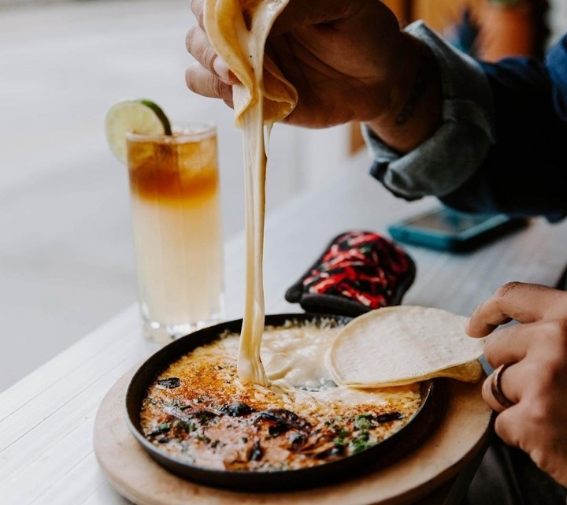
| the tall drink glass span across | 67 mm. |
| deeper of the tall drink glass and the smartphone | The smartphone. |
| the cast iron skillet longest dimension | 176 mm. |
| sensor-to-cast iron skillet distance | 600 mm. |
